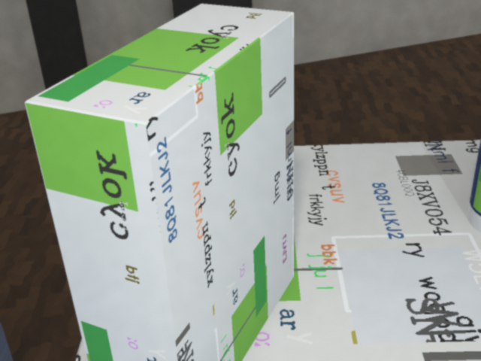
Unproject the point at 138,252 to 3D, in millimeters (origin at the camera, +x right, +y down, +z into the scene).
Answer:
(-48, 34, 292)

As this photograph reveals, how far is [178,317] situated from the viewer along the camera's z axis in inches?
12.27

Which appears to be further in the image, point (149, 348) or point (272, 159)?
point (272, 159)

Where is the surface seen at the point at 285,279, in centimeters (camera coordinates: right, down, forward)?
(3.3, 7.4, 46.2)

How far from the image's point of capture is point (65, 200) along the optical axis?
29.7 cm

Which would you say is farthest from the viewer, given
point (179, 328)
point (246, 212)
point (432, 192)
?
point (432, 192)

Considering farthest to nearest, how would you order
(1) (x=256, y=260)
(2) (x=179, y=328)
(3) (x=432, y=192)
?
(3) (x=432, y=192) > (1) (x=256, y=260) > (2) (x=179, y=328)

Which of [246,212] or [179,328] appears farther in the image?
[246,212]

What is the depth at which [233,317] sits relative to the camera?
38.1 centimetres

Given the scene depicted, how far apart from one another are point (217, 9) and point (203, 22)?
26 millimetres

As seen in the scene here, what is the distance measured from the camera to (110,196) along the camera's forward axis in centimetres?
28.1

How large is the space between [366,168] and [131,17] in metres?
2.040

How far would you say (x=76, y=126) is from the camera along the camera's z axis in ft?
0.882

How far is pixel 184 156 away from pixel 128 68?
2.19 inches

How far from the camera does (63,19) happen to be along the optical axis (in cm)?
212.4

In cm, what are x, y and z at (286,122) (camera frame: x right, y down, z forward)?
(3.0, -3.8, 39.9)

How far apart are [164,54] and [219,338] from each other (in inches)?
6.58

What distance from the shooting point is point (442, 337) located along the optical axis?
16.58 inches

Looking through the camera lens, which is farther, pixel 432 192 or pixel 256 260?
pixel 432 192

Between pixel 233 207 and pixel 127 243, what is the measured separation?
0.075 m

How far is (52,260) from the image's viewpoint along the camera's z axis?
1658 millimetres

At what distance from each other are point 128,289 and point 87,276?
2.6 cm

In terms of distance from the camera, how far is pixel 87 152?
0.898 feet
